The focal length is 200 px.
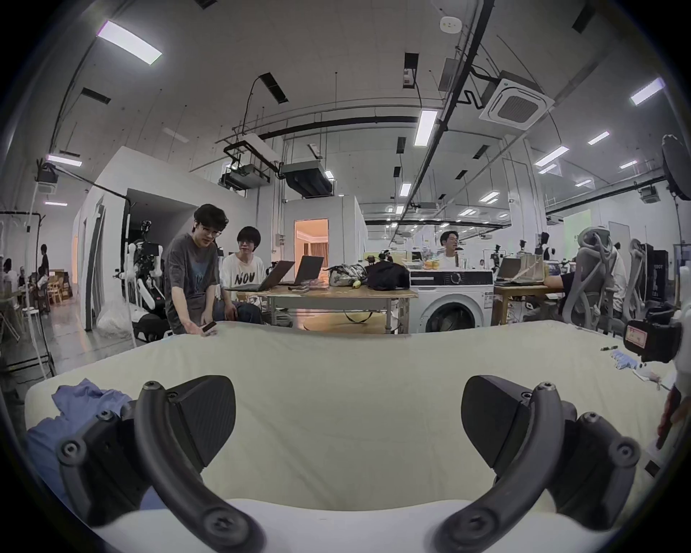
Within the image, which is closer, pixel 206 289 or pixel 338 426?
pixel 338 426

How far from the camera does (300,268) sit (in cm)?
135.2

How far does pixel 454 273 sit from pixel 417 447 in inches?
43.24

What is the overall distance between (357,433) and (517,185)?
739.3cm

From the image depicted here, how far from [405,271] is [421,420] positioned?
3.086 feet

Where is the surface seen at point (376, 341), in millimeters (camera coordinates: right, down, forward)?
(123, 262, 797)

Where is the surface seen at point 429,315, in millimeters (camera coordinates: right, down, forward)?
(516, 240, 1188)

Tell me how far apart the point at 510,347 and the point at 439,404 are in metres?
0.470

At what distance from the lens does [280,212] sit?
20.003 ft

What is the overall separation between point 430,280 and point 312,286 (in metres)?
0.715

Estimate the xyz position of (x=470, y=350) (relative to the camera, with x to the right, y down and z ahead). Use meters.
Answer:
(0.451, 0.266, 0.621)

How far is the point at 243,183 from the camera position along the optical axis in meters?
5.115

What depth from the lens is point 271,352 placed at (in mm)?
655

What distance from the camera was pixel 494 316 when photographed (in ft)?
3.701

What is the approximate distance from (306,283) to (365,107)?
401.7 centimetres

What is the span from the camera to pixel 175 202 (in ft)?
10.571

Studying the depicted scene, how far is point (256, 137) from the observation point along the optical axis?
3.119m

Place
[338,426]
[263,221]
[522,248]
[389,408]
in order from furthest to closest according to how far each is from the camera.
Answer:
[263,221] → [522,248] → [389,408] → [338,426]

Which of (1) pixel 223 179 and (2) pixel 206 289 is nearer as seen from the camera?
(2) pixel 206 289

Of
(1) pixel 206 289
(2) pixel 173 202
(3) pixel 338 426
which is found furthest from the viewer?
(2) pixel 173 202

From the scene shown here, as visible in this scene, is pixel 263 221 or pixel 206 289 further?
pixel 263 221

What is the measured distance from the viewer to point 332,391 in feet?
1.444

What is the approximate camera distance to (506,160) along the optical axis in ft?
14.991
